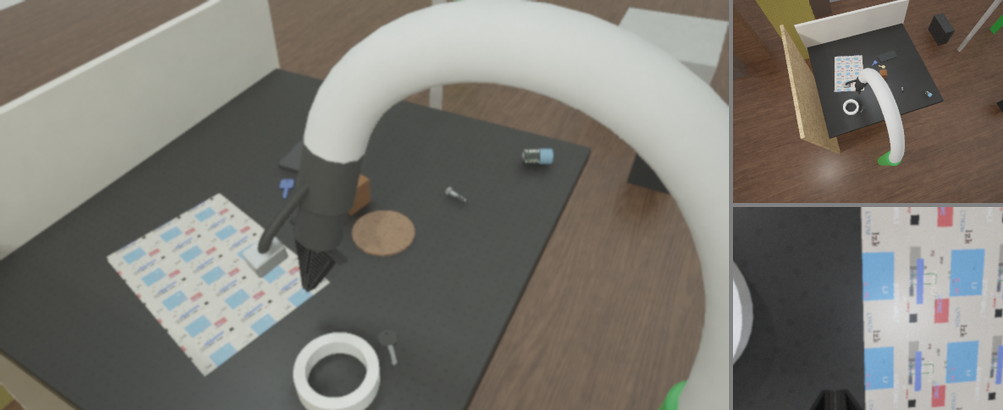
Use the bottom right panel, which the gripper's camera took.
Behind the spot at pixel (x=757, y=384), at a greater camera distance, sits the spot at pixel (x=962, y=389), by 0.040 m.
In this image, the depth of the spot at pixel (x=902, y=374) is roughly 0.167 m.
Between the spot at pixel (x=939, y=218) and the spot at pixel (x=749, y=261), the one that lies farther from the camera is the spot at pixel (x=939, y=218).
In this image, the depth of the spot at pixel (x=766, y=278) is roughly 0.139 m.
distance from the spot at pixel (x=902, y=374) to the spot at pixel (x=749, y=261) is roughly 0.130 m
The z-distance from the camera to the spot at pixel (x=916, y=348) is 0.168 m.
